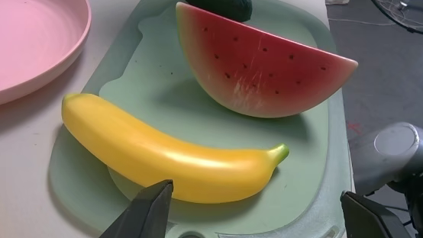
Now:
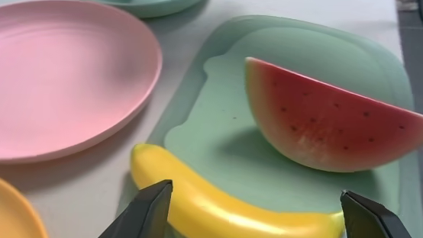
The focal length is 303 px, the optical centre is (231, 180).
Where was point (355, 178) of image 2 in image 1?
[288, 124]
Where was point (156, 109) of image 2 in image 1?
[90, 66]
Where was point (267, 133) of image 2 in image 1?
[203, 81]
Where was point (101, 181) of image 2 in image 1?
[32, 134]
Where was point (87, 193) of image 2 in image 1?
[16, 147]
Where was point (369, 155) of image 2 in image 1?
[298, 99]
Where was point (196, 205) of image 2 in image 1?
[133, 143]
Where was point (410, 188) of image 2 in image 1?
[337, 132]
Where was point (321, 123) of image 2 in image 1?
[253, 68]
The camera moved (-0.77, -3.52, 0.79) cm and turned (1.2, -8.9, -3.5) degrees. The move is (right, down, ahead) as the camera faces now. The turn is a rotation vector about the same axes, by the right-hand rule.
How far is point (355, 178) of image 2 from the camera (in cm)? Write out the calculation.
Match in image 1: (288, 124)
Lens distortion: small
Without the rotation = (288, 124) rotated by (-1.2, 8.9, 3.5) degrees = (342, 133)
Disparity in y = 133 − 178 = -45 px
Pixels from centre = 133 − 180 = -47 px
Depth = (focal length × move down − pixels from centre × move ahead) ÷ disparity = (303 × (-3.52) − (-47) × 0.79) ÷ (-45) = (-1066.56 − (-37.13)) ÷ (-45) = -1029.43 ÷ (-45) = 22.9 cm
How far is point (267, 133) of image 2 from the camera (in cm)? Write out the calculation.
Match in image 1: (203, 81)
Lens distortion: small
Without the rotation = (203, 81) rotated by (-1.2, 8.9, 3.5) degrees = (256, 88)
Disparity in y = 88 − 133 = -45 px
Pixels from centre = 88 − 180 = -92 px
Depth = (focal length × move down − pixels from centre × move ahead) ÷ disparity = (303 × (-3.52) − (-92) × 0.79) ÷ (-45) = (-1066.56 − (-72.68)) ÷ (-45) = -993.88 ÷ (-45) = 22.1 cm
